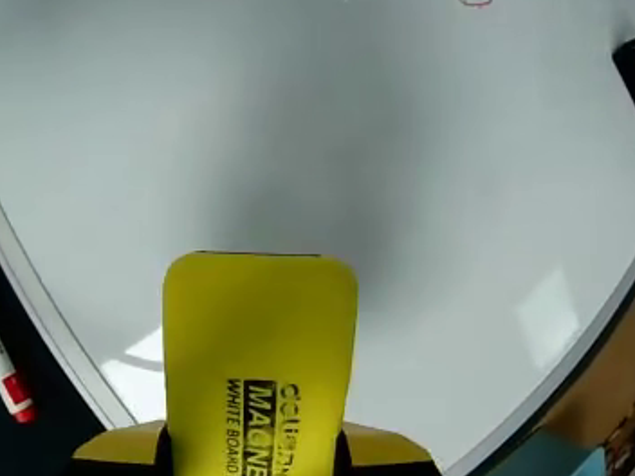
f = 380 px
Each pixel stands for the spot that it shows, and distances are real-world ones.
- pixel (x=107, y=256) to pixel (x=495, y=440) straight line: 27 cm.
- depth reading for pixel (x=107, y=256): 17 cm.
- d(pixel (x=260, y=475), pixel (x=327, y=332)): 4 cm.
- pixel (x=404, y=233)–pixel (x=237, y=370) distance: 14 cm.
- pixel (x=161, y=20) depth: 18 cm.
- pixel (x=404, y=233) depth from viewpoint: 20 cm.
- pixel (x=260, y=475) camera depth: 8 cm.
